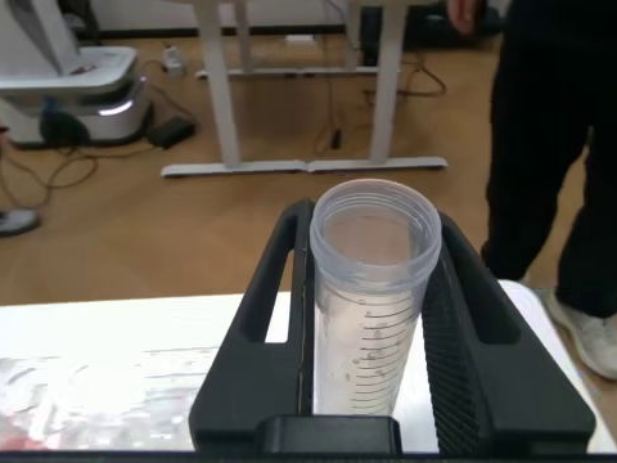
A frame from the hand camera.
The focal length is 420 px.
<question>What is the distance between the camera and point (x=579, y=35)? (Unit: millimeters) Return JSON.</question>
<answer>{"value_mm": 653}</answer>
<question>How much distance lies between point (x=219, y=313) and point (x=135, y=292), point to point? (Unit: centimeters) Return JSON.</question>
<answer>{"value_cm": 103.7}</answer>
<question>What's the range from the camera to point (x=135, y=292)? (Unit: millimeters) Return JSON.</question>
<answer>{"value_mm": 1327}</answer>
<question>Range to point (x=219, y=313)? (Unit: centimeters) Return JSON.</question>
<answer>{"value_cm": 40.0}</answer>
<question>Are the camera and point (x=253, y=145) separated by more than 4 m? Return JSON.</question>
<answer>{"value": false}</answer>
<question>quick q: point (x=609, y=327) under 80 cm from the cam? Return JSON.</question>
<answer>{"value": false}</answer>
